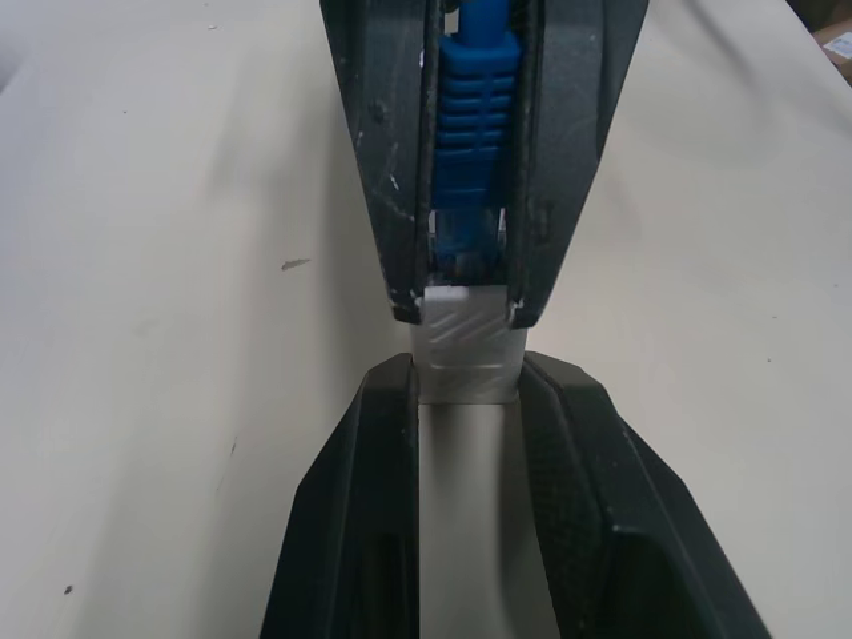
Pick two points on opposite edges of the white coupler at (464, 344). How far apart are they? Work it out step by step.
Actual size ≈ 1.8 cm
Edges: (413, 344), (525, 344)
Size in pixels = 525 − 413 = 112 px
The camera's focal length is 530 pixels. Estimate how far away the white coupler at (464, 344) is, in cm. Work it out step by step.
Depth = focal length × actual size ÷ size in pixels = 530 × 1.8 ÷ 112 = 8.5 cm
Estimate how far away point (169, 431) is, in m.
0.107
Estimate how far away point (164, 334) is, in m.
0.120
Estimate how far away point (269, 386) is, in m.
0.112
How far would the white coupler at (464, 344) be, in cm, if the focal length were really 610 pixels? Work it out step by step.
Depth = focal length × actual size ÷ size in pixels = 610 × 1.8 ÷ 112 = 9.8 cm
